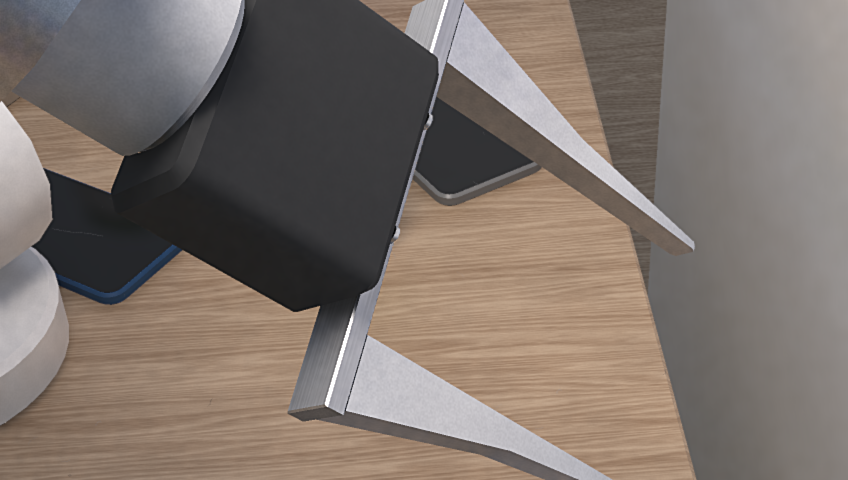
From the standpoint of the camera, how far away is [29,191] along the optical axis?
2.254 feet

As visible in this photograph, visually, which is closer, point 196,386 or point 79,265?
point 196,386

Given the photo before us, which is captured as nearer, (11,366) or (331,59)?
(331,59)

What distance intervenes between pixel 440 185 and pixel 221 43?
511mm

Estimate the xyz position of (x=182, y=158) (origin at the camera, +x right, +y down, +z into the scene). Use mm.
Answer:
(-54, -18, 321)

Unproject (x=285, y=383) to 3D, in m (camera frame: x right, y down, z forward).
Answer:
(-0.069, 0.072, 0.719)

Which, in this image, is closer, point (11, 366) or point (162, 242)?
point (11, 366)

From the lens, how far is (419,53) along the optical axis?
37.1cm

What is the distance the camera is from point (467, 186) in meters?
0.828

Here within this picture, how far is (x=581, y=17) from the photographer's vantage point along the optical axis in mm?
2763

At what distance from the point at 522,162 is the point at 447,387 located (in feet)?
1.586

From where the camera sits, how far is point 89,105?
320mm

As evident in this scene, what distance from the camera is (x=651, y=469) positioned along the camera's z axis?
0.662m

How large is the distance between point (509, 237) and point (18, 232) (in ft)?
0.875

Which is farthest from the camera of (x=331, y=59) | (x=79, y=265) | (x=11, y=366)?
(x=79, y=265)

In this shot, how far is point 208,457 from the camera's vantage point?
0.681m

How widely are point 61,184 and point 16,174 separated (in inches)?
6.68

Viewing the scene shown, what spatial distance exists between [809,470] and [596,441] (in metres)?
0.315

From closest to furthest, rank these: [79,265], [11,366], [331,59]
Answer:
[331,59] < [11,366] < [79,265]

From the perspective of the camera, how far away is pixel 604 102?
2.527 meters

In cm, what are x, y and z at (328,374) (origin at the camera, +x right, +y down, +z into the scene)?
(-2.3, 3.3, 34.9)

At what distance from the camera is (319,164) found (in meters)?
0.342

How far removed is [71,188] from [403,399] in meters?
0.530
